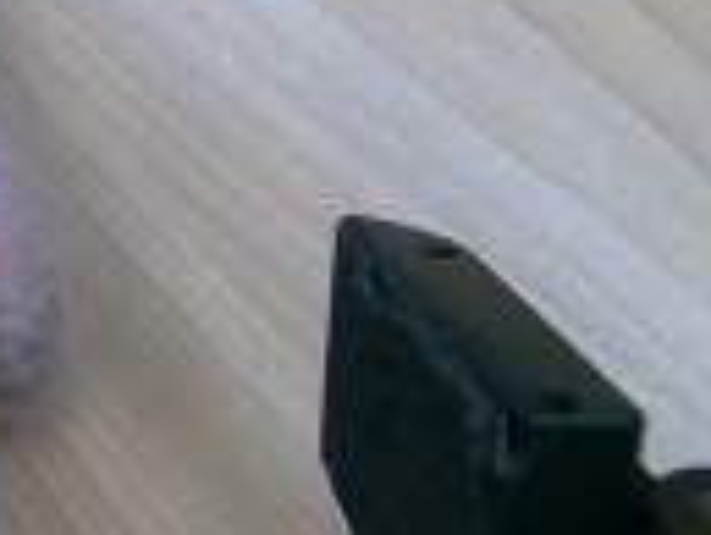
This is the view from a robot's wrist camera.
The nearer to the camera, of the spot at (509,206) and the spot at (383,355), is the spot at (383,355).
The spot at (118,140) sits 18 centimetres from the camera.
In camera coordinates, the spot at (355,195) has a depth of 18 centimetres.
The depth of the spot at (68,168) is 18 centimetres.
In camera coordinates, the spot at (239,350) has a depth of 18 centimetres.
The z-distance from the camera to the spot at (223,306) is 18 centimetres.
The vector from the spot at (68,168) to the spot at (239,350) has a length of 4 centimetres.
